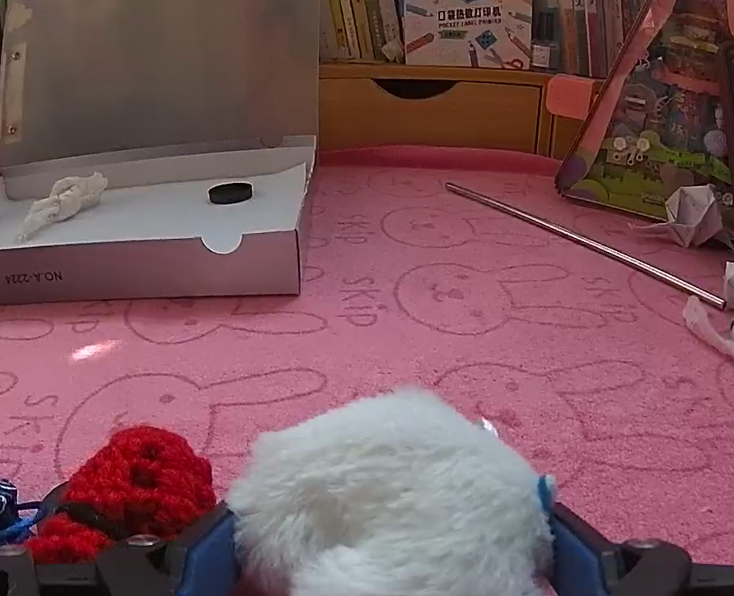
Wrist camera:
As seen in the photo, which lies farther from the camera: the surface at (670,420) or the surface at (460,499)?
Options: the surface at (460,499) | the surface at (670,420)
the surface at (670,420)
Range to the surface at (595,7)?
Options: 0.261 m | 0.521 m
0.521 m
Tell me the distance between the camera and the surface at (593,559).
Options: 0.135 m | 0.095 m
0.095 m
Roughly how far is the surface at (670,420) from the surface at (595,7) in the actual scene?
Options: 0.967 m | 0.459 m
0.459 m
Does the surface at (477,143) appear deeper in the image than the surface at (409,301)?
Options: No | Yes
Yes
how far the surface at (477,143) from the surface at (409,301)
Options: 0.184 m | 0.297 m
0.297 m
